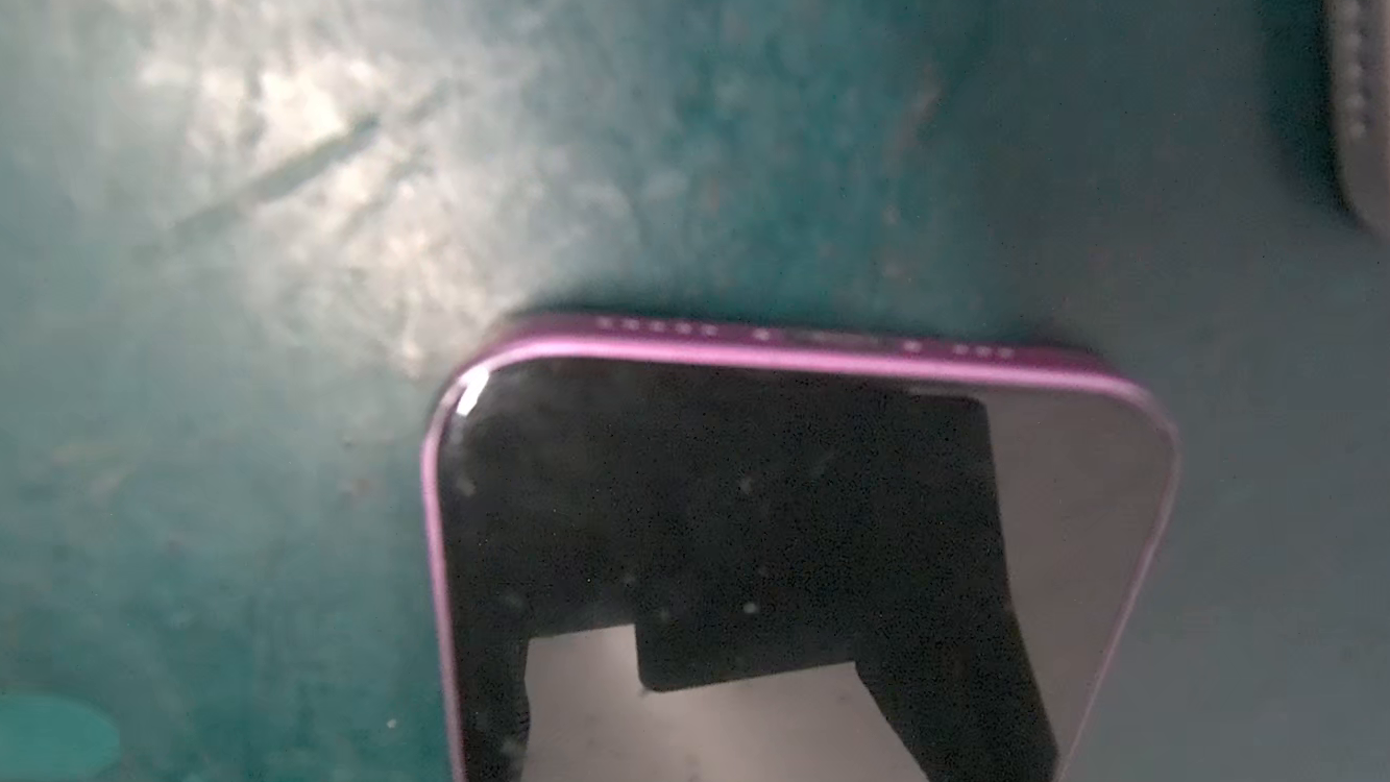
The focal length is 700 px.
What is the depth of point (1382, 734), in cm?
9.3
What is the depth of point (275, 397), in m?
0.06
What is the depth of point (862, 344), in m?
0.07
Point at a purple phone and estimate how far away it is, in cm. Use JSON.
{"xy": [793, 555], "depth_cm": 7.2}
